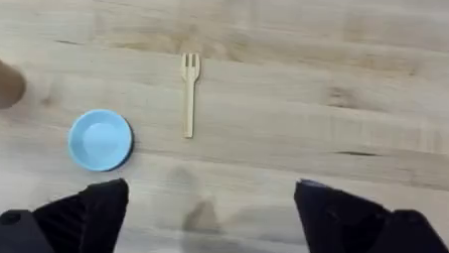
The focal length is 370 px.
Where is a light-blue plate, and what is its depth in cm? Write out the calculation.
Location: (101, 136)
Edges: (68, 140), (132, 140)
Size in the image = 132 − 68 = 64 px
Actual size ≈ 7.9 cm
Distance = focal length × actual size / size in the image = 370 × 7.9 / 64 = 45.7 cm
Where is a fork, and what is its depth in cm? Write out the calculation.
Location: (190, 62)
Edges: (190, 53), (190, 137)
Size in the image = 137 − 53 = 84 px
Actual size ≈ 11.2 cm
Distance = focal length × actual size / size in the image = 370 × 11.2 / 84 = 49.3 cm
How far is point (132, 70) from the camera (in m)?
0.482
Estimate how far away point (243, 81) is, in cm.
47.8
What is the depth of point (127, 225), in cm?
45.3
